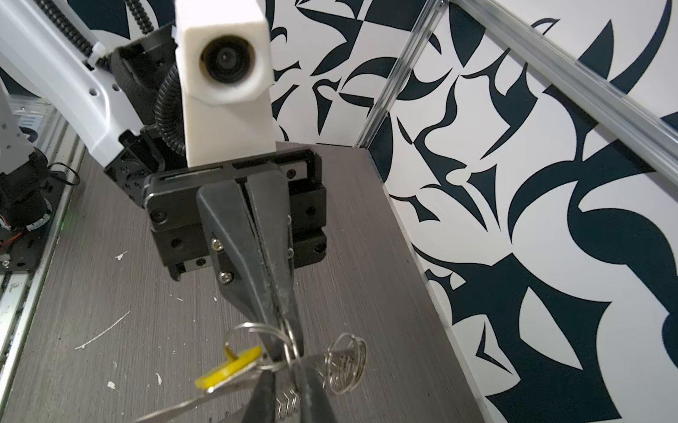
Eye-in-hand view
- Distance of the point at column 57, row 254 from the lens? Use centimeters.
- Approx. 42.0 centimetres.
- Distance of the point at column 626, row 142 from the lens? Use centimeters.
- Approx. 42.1 centimetres.
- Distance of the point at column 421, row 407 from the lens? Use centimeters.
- Approx. 52.7 centimetres.
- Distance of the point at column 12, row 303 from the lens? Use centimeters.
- Approx. 36.0 centimetres.
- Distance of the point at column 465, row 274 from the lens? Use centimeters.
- Approx. 65.4 centimetres.
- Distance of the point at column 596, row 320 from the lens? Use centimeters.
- Approx. 47.6 centimetres.
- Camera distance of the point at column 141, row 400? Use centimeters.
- Approx. 36.7 centimetres.
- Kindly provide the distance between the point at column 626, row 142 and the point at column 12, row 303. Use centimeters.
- Approx. 84.0 centimetres.
